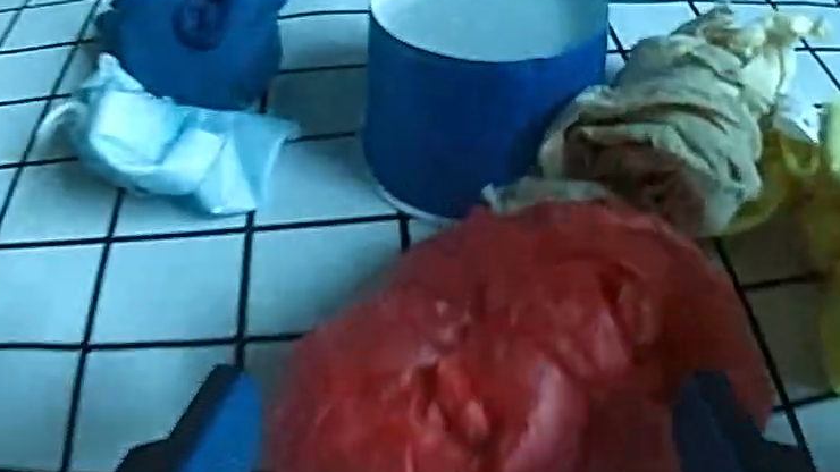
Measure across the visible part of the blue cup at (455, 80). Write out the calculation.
True size ≈ 6.0 cm
Edge pixels: (366, 75), (584, 89)
Apparent size = √((584 − 366)² + (89 − 75)²) = 218 px
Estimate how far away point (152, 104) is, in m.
0.173
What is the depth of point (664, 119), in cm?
16.3
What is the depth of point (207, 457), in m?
0.089
